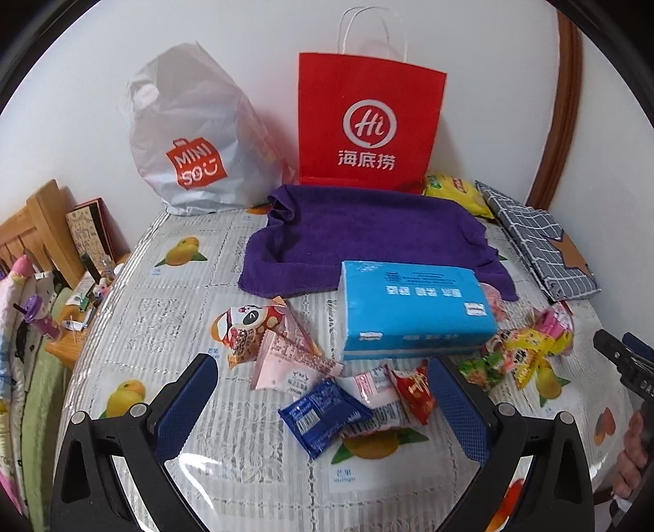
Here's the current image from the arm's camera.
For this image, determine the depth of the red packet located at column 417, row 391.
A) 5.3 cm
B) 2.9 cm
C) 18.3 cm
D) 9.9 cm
C
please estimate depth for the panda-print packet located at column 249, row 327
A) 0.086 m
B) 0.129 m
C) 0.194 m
C
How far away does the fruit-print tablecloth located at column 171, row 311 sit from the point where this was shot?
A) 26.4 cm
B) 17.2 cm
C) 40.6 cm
A
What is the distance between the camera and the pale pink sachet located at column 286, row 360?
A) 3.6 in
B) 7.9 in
B
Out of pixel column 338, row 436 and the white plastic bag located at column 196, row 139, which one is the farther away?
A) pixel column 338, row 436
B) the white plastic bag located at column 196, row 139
B
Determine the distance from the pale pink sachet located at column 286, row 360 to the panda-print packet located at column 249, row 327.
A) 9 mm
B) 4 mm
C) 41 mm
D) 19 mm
C
